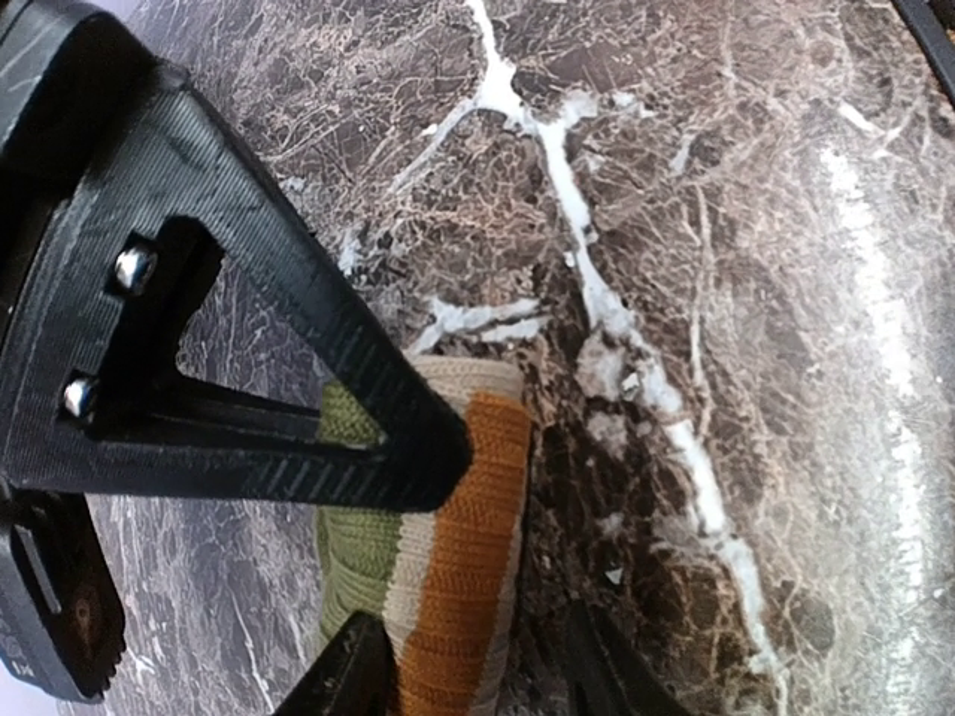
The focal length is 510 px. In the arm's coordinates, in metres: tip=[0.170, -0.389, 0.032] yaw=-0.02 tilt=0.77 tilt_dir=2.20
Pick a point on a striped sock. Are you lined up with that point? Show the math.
Striped sock: pixel (436, 573)
Where the gripper would land if lowered straight down: (476, 627)
Offset right in the picture: about -0.002 m
Offset up in the picture: about 0.013 m
Picture right, in the arm's axes = (cos(yaw), sin(yaw)) = (cos(-0.02), sin(-0.02)) = (1.000, -0.020)
Picture up, in the arm's axes = (-sin(yaw), cos(yaw)) = (0.020, 1.000)
Move = offset right * picture right + offset up * picture up = -0.002 * (1.000, -0.020) + 0.013 * (0.020, 1.000) = (-0.002, 0.013) m
Goal = tip + move = (0.170, -0.389) + (-0.002, 0.013) = (0.168, -0.376) m
Length of the move = sqrt((-0.002)^2 + 0.013^2) = 0.013 m
Lined up (within 0.02 m)? 0.013 < 0.02, so yes
